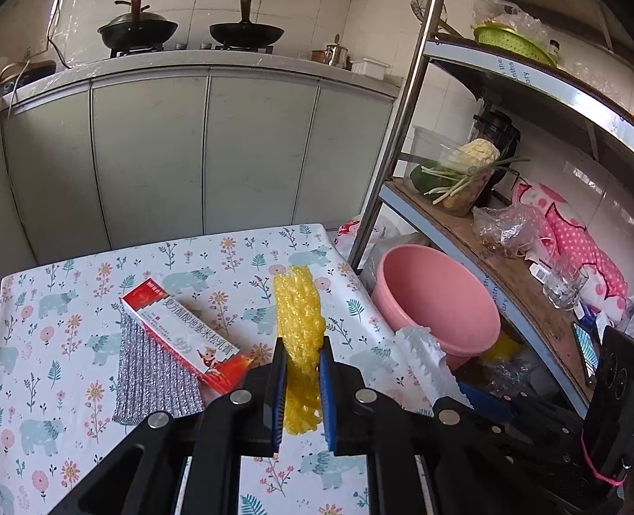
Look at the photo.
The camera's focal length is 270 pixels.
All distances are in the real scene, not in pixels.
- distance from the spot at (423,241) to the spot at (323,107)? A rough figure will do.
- Around 25 in.
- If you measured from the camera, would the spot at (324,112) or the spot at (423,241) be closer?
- Pretty sure it's the spot at (423,241).
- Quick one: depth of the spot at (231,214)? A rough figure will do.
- Estimated at 41 in.
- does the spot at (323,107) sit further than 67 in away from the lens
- no
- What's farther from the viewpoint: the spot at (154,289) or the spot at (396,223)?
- The spot at (396,223) is further.
